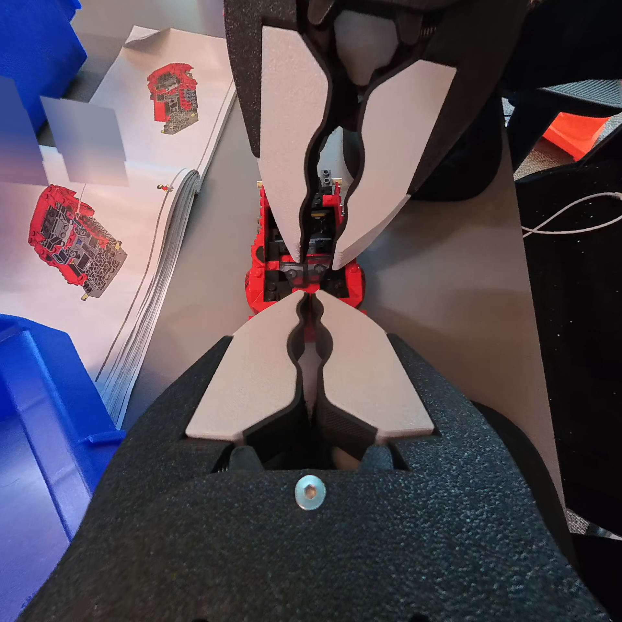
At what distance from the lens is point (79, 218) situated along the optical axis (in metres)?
0.181

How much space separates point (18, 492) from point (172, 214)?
180 mm

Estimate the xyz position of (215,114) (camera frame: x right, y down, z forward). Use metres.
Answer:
(-0.086, -0.177, 0.235)

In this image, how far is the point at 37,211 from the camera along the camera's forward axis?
0.182m

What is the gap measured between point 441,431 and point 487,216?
0.666ft

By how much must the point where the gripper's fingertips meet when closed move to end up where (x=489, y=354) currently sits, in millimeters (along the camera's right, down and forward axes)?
(115, 37, 24)

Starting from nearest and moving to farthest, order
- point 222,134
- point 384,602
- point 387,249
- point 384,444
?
1. point 384,602
2. point 384,444
3. point 387,249
4. point 222,134

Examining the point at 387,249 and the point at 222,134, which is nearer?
the point at 387,249

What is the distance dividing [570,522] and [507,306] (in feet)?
1.220

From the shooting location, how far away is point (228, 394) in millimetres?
74

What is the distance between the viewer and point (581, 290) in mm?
193

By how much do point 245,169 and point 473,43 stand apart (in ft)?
0.575

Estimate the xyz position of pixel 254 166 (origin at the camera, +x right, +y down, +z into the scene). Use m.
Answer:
(-0.047, -0.121, 0.218)

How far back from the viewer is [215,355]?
8.7 centimetres

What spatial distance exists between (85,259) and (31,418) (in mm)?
119

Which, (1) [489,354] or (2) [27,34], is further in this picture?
(2) [27,34]

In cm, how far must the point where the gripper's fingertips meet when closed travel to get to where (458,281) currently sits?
11.3

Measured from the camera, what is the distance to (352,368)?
3.20 inches

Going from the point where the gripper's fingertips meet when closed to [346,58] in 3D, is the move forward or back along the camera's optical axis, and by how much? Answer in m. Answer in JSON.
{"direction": "back", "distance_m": 0.037}

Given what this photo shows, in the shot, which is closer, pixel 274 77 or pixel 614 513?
pixel 274 77

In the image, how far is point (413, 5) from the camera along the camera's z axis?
7.7 centimetres

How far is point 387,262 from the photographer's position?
7.44 inches

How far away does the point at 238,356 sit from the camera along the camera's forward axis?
0.087m

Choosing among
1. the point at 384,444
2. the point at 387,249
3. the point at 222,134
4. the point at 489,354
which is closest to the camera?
the point at 384,444

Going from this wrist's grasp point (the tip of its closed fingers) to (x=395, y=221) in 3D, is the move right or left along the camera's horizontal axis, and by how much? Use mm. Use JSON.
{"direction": "right", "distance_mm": 65}

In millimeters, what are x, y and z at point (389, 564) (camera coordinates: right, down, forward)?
(12, 40, 41)

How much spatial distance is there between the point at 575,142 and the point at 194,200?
1.615 m
